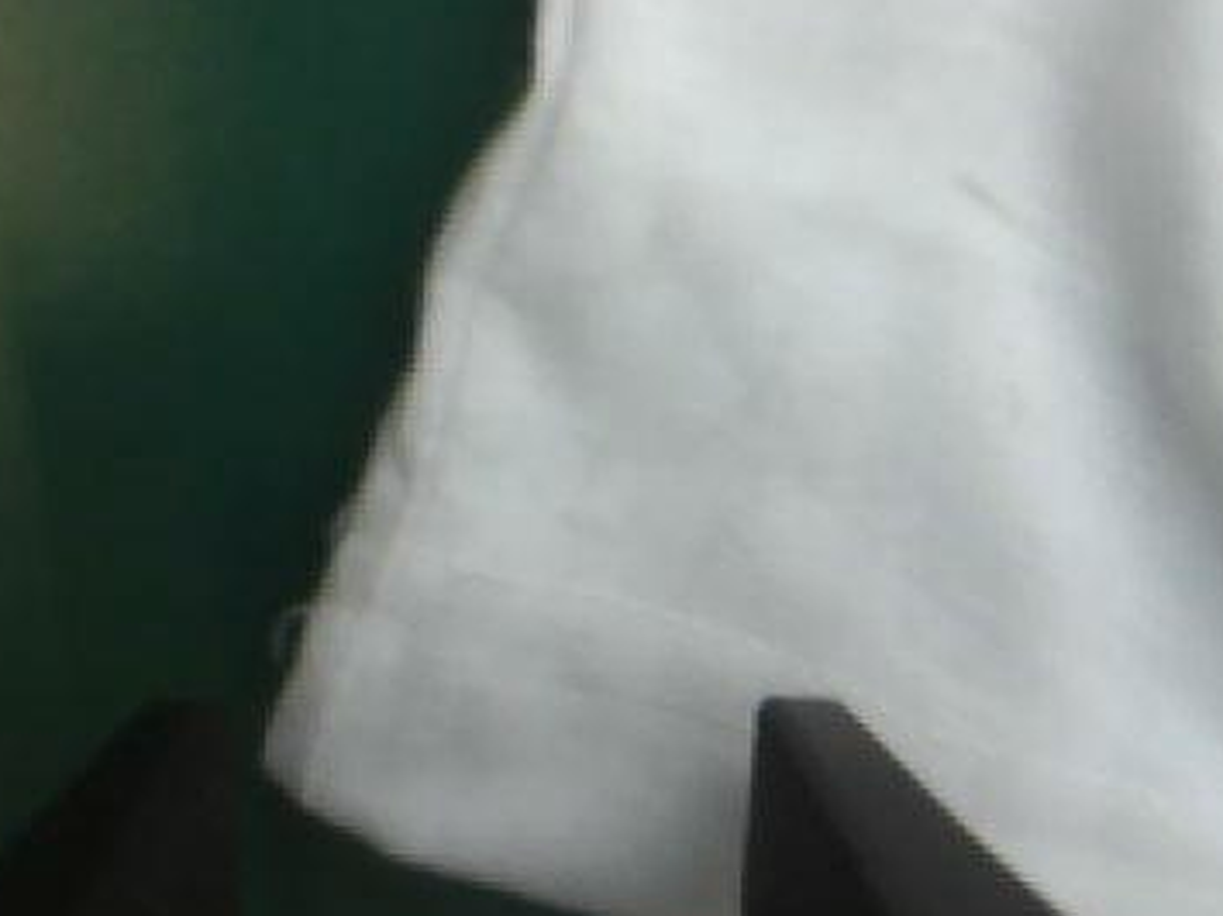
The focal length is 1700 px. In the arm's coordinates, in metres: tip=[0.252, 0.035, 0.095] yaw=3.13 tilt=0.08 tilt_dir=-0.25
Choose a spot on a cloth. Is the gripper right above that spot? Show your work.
Cloth: at (1018, 311)
Spot straight below the gripper: (520, 700)
Offset right in the image ~ 0.037 m
Offset up in the image ~ 0.031 m
Image right, in the arm's axes = (cos(yaw), sin(yaw)) = (cos(3.13), sin(3.13)) = (-1.000, 0.012)
Image up, in the arm's axes = (-sin(yaw), cos(yaw)) = (-0.012, -1.000)
Move = offset right * image right + offset up * image up = 0.037 * (-1.000, 0.012) + 0.031 * (-0.012, -1.000) = (-0.037, -0.031) m
Goal = tip + move = (0.252, 0.035) + (-0.037, -0.031) = (0.215, 0.004) m
Length of the move = sqrt((-0.037)**2 + (-0.031)**2) = 0.048 m
Lined up (within 0.02 m)? 0.048 >= 0.02, so no
